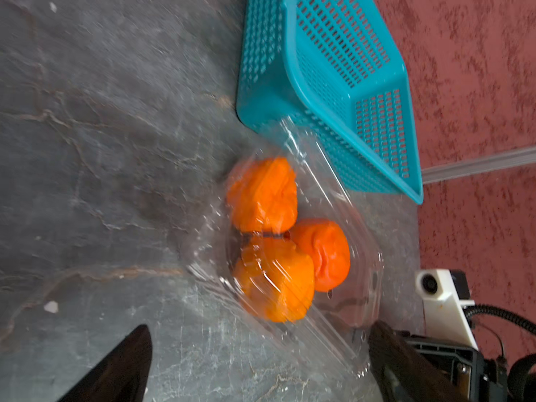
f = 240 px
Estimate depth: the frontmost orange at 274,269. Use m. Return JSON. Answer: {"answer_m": 0.195}
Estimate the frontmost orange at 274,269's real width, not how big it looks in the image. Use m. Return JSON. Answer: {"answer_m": 0.071}
